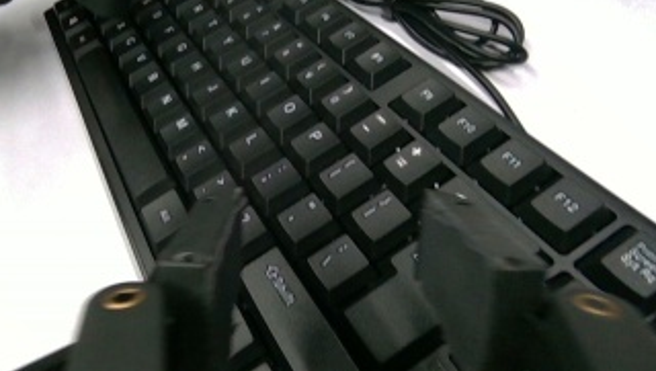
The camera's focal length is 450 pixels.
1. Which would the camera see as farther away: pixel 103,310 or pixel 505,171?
Pixel 505,171
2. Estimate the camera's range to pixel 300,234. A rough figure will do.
14 centimeters
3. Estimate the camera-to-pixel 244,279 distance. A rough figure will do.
13 centimeters
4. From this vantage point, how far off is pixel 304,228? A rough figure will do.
14 centimeters
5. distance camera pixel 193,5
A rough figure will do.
23 centimeters
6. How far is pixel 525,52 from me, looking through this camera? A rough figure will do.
18 centimeters
